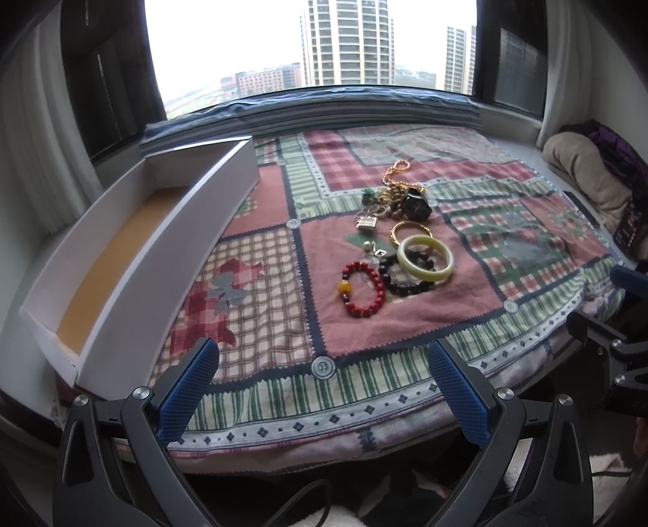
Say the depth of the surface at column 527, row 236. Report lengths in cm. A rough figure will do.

33cm

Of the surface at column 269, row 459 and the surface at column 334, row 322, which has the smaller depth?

The surface at column 269, row 459

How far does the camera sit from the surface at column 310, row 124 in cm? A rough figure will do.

66cm

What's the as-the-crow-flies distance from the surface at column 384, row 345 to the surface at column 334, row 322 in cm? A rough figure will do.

6cm

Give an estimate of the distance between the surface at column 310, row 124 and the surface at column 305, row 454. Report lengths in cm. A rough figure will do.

77cm

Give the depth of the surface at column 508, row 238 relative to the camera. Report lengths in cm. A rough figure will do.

34cm

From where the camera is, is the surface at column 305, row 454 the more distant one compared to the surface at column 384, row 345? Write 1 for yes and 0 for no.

0

